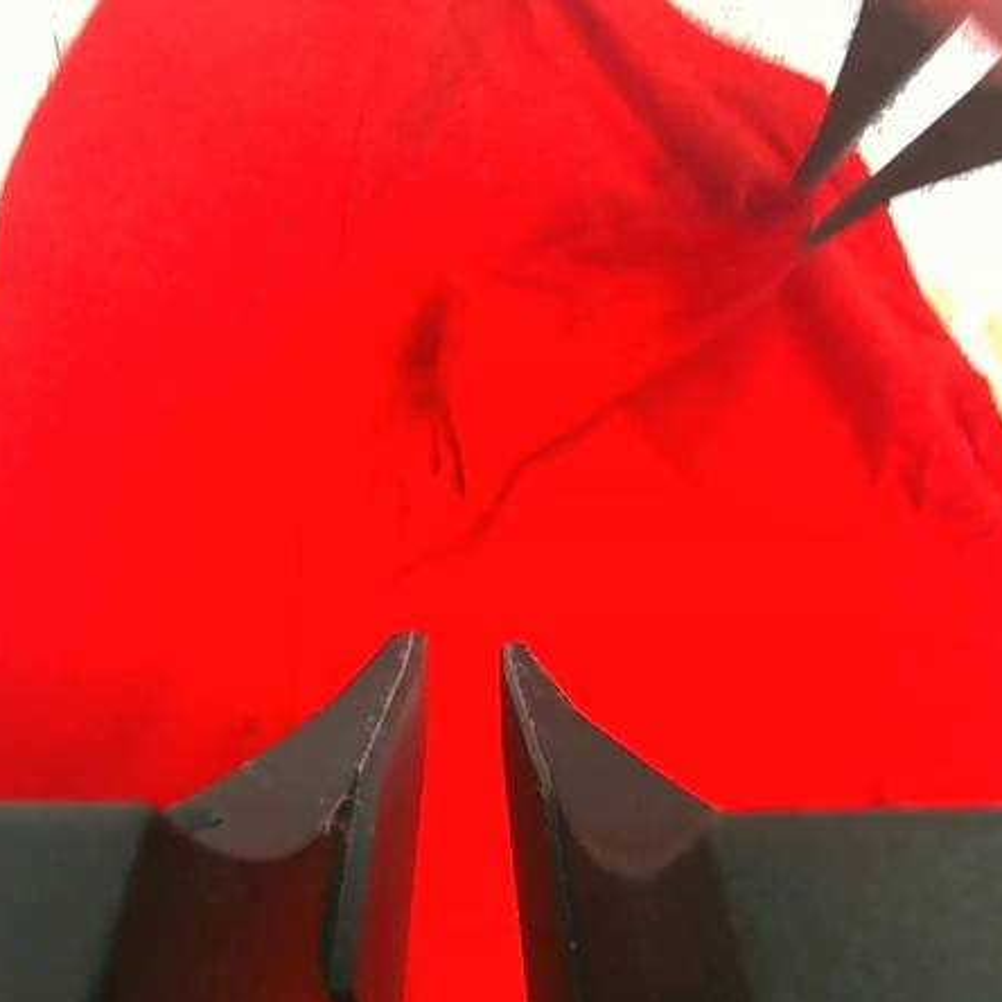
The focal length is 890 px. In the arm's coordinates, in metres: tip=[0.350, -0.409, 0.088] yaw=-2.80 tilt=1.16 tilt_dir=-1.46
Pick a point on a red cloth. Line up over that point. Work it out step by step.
Red cloth: at (409, 314)
Going straight down, the gripper lands at: (331, 680)
Error right in the image ≈ 0.015 m
Error up in the image ≈ 0.092 m
Image right, in the arm's axes = (cos(yaw), sin(yaw)) = (cos(-2.80), sin(-2.80)) = (-0.942, -0.335)
Image up, in the arm's axes = (-sin(yaw), cos(yaw)) = (0.335, -0.942)
Move = error right × image right + error up × image up = 0.015 × (-0.942, -0.335) + 0.092 × (0.335, -0.942) = (0.017, -0.092) m
Goal = tip + move = (0.350, -0.409) + (0.017, -0.092) = (0.367, -0.501) m
Distance to move = √(0.017² + (-0.092)²) = 0.094 m
Lined up already (within 0.02 m)? 0.094 ≥ 0.02, so no
